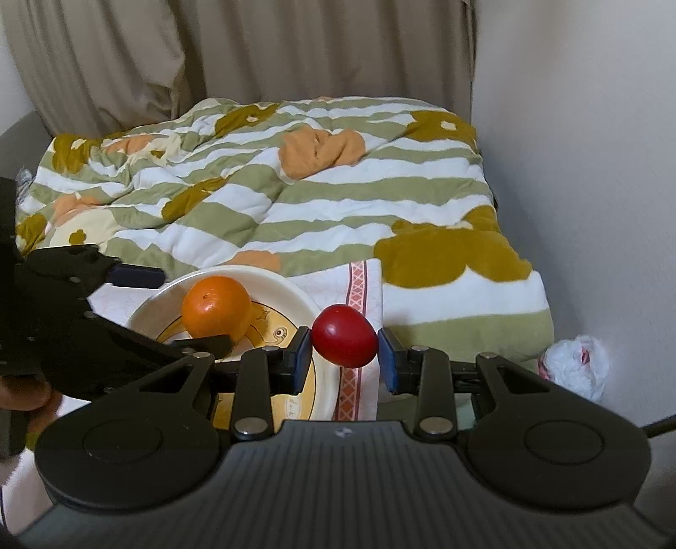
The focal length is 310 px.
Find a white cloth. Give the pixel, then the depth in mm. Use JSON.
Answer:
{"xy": [359, 292], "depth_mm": 283}

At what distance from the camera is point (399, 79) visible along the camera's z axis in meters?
1.128

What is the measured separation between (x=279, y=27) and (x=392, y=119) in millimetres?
631

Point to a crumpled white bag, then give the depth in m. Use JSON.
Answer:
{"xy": [577, 365], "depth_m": 0.429}

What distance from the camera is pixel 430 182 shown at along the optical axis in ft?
2.126

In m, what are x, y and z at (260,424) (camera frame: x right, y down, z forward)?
(-0.017, 0.035, 0.058)

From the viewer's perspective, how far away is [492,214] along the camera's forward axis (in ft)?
1.734

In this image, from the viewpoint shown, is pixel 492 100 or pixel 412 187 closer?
pixel 412 187

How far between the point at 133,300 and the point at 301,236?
32.4cm

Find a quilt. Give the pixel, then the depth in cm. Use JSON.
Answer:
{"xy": [296, 203], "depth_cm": 68.3}

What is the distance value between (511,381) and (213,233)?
0.590m

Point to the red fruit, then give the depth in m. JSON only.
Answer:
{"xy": [344, 336], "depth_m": 0.132}

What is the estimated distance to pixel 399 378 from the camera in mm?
97

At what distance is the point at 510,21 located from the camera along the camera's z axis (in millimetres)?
572

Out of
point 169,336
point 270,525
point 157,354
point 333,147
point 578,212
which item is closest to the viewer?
point 270,525

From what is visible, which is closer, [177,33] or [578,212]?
[578,212]

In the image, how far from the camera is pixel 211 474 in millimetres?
41

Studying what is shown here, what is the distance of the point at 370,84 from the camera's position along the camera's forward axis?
1.147m

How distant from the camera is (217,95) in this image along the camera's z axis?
45.60 inches

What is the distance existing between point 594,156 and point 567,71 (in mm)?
190

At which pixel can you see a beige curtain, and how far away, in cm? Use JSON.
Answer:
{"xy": [254, 55], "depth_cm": 105.3}

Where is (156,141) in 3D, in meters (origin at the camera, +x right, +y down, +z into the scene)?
(-0.661, -0.419, 0.924)
